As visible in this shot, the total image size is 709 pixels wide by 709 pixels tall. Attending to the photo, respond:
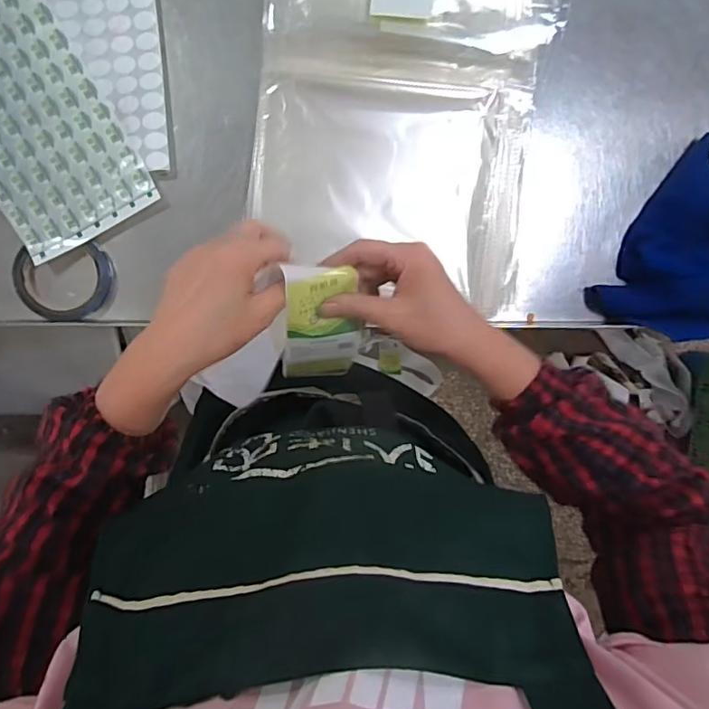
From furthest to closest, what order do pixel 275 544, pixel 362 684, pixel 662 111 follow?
pixel 662 111 → pixel 275 544 → pixel 362 684

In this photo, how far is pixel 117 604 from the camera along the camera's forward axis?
0.822 feet

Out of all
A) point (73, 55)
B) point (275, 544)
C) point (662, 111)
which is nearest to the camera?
point (275, 544)

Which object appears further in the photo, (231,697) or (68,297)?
(68,297)

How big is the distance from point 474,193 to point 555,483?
0.922 ft

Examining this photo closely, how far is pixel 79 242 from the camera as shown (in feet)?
1.608

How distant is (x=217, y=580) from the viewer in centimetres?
26.7

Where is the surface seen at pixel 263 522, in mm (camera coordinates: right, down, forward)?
(-53, 95, 299)

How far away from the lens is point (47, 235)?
48.4 centimetres

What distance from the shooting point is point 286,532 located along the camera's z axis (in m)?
0.290

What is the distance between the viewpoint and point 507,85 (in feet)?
1.667

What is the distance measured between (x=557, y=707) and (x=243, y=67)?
555mm

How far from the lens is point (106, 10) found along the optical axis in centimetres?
47.5

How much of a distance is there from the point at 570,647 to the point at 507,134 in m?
0.443

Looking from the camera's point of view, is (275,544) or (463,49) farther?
(463,49)

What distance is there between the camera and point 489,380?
37.7 cm

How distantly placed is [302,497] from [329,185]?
0.321 m

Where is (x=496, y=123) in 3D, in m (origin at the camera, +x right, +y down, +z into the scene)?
(0.140, -0.231, 0.503)

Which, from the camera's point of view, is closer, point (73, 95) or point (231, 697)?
point (231, 697)

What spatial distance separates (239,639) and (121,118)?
1.559 ft

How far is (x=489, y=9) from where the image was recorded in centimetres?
46.4

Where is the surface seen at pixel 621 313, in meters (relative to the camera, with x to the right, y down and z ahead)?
(0.278, -0.045, 0.555)

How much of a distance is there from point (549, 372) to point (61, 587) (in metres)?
0.351
